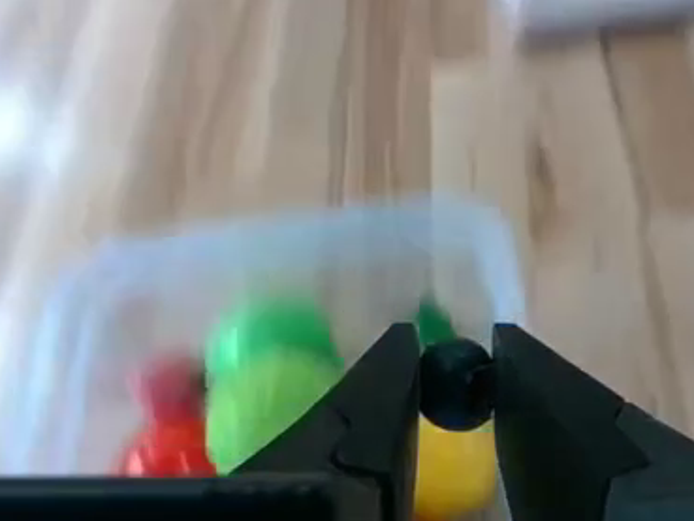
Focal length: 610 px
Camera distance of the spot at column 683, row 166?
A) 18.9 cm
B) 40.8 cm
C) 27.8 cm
C
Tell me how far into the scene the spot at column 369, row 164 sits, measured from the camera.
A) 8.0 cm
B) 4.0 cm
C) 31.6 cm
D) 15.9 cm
C
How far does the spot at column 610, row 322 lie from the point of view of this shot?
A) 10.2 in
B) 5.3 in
A
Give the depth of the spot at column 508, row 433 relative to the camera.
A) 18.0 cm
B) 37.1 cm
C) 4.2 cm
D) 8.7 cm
D
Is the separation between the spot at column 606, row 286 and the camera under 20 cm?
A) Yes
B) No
B
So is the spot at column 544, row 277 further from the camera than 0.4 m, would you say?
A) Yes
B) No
B
